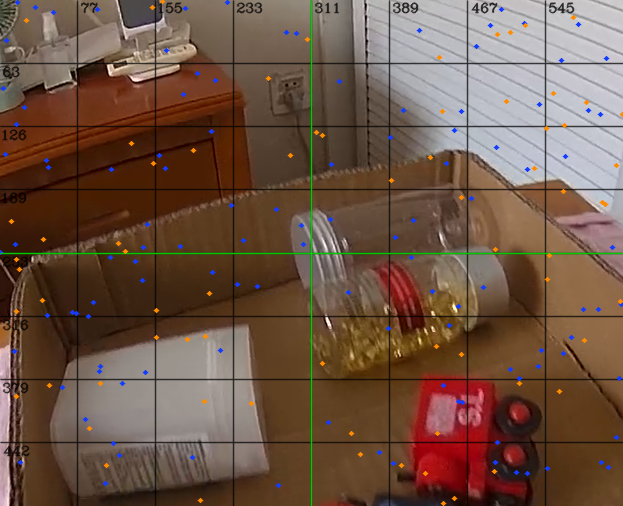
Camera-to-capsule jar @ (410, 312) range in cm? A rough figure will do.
about 29 cm

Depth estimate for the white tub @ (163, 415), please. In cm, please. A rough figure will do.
about 24 cm

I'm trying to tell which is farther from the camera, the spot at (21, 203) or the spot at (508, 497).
the spot at (21, 203)

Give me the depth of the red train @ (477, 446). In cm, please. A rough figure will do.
about 23 cm

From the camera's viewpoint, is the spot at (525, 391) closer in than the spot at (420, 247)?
yes

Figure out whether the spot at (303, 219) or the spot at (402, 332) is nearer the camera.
the spot at (402, 332)

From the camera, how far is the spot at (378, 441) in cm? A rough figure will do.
about 27 cm

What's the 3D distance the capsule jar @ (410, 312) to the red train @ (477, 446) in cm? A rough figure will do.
about 8 cm

